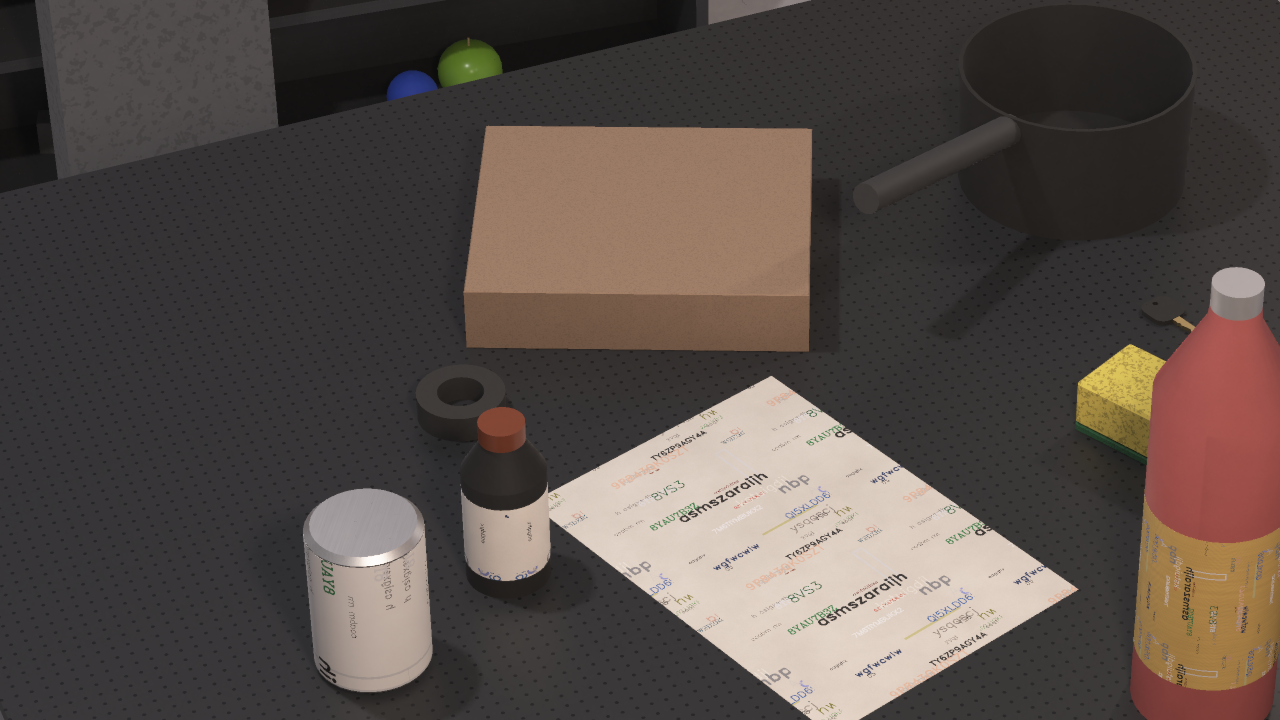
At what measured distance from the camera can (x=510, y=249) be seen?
9.039 ft

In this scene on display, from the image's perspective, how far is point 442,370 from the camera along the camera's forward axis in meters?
2.695

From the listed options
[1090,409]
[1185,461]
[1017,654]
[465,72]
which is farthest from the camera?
[465,72]

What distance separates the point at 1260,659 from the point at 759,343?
1.602 ft

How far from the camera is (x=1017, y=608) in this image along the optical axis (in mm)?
2516

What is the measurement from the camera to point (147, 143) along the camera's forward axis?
4.011 meters

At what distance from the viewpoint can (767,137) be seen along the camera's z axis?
2860mm

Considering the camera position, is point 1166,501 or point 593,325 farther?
point 593,325

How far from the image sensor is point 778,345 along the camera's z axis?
2.733 m

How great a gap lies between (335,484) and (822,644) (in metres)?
0.357

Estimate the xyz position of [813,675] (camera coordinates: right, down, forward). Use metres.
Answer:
(0.108, 0.196, 2.469)

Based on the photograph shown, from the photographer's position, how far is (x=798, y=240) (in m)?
2.757

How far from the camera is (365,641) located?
2432mm

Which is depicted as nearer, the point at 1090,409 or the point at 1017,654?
the point at 1017,654

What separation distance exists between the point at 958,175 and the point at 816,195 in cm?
10.6

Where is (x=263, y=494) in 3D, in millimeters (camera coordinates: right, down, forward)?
(-248, 89, 2622)

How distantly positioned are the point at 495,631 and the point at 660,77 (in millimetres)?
646

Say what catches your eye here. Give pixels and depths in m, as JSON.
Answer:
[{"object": "box", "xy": [641, 239], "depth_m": 2.762}]
